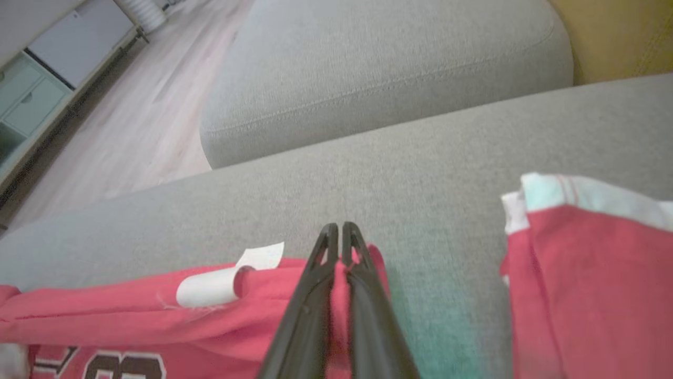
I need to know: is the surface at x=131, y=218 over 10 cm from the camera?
yep
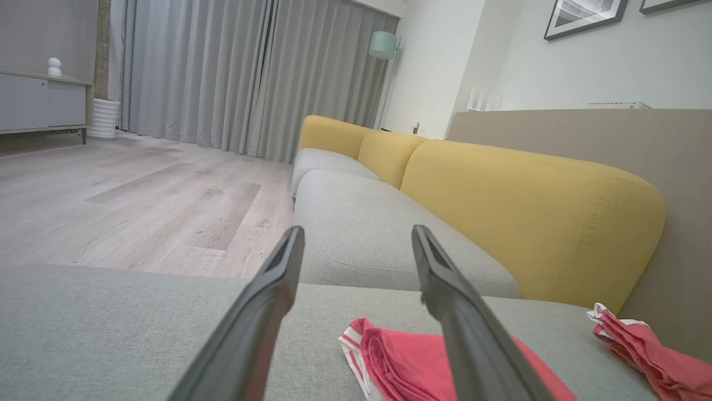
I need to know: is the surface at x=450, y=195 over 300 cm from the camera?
nope
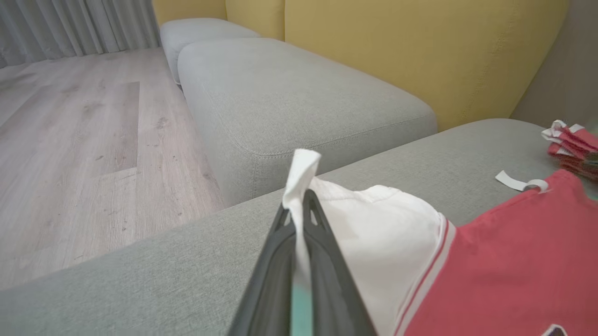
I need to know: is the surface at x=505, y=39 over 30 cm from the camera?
yep
